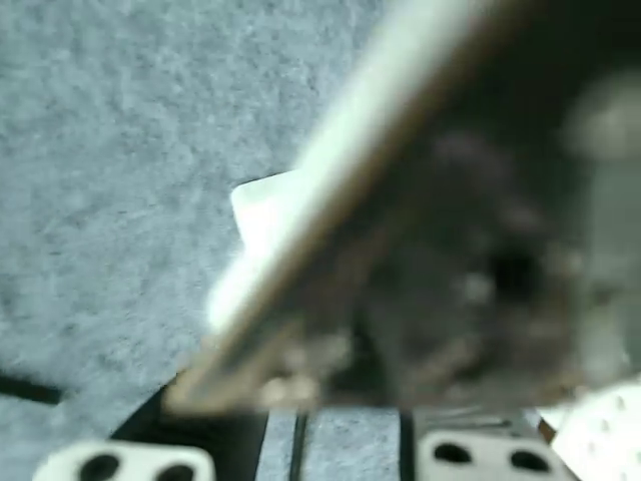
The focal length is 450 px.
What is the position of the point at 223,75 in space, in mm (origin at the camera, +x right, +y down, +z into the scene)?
(-23, -42, 120)

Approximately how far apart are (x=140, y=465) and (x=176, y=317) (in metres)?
0.09

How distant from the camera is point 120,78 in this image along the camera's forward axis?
11.1 cm

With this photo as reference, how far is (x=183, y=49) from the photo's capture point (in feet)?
0.37

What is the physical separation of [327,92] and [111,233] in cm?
7.5

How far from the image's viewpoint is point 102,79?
0.11 m

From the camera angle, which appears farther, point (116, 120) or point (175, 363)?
point (175, 363)

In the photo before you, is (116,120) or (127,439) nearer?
(127,439)

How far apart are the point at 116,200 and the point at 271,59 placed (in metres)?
0.06

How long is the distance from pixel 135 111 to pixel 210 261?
0.05 meters

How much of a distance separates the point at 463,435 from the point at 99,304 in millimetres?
115

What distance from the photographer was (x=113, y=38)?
10.6 cm

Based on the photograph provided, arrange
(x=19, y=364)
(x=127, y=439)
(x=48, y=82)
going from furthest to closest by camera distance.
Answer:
(x=19, y=364)
(x=48, y=82)
(x=127, y=439)

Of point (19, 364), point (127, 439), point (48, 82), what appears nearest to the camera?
point (127, 439)

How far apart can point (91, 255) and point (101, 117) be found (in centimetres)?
4.3

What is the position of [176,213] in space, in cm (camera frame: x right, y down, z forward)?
(-4.1, -0.7, 13.8)

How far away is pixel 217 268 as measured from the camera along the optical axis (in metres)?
0.15

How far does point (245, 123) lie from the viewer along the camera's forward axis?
129mm

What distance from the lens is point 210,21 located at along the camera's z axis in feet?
0.37

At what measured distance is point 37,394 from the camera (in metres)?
0.15

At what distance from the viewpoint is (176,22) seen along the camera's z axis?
11.0cm

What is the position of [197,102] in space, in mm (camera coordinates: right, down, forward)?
(-30, -35, 120)
